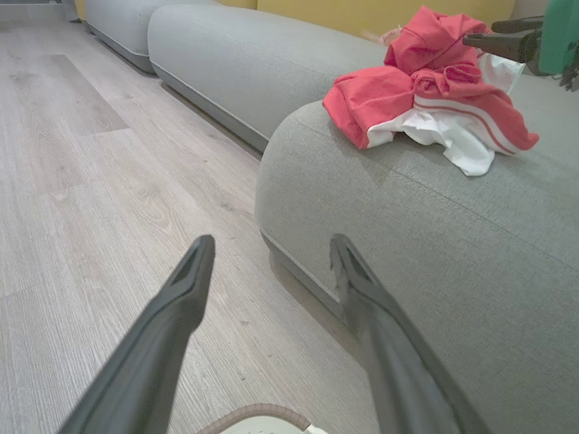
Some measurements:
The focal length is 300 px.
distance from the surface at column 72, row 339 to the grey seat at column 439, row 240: 22.9 in.
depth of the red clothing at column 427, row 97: 13.9 in.
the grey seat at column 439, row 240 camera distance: 13.1 in.
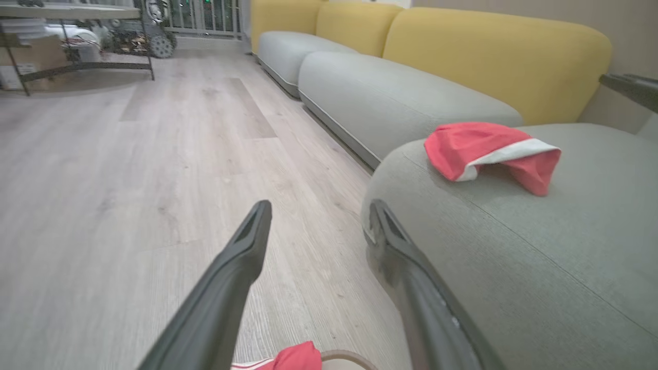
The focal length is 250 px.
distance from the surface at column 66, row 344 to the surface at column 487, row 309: 30.0 in.
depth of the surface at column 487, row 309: 14.6 in.
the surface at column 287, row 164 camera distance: 43.2 in.
